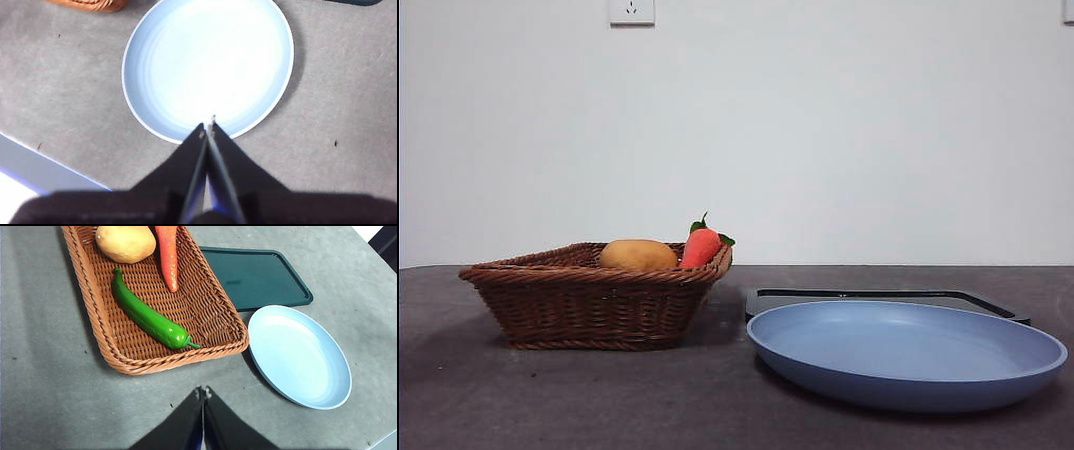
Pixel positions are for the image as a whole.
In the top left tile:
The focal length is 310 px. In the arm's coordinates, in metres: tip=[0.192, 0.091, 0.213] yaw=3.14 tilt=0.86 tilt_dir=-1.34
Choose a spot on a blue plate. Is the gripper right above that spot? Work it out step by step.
Blue plate: pixel (208, 59)
Where the gripper would land: (260, 192)
Gap right in the picture ≈ -0.050 m
Gap up in the picture ≈ 0.147 m
Picture right, in the arm's axes = (cos(yaw), sin(yaw)) = (cos(3.14), sin(3.14)) = (-1.000, 0.002)
Picture up, in the arm's axes = (-sin(yaw), cos(yaw)) = (-0.002, -1.000)
Move = gap right * picture right + gap up * picture up = -0.050 * (-1.000, 0.002) + 0.147 * (-0.002, -1.000) = (0.050, -0.147) m
Goal = tip + move = (0.192, 0.091) + (0.050, -0.147) = (0.242, -0.056) m
Length of the move = sqrt(0.050^2 + (-0.147)^2) = 0.155 m
Lined up (within 0.02 m)? 0.155 >= 0.02, so no
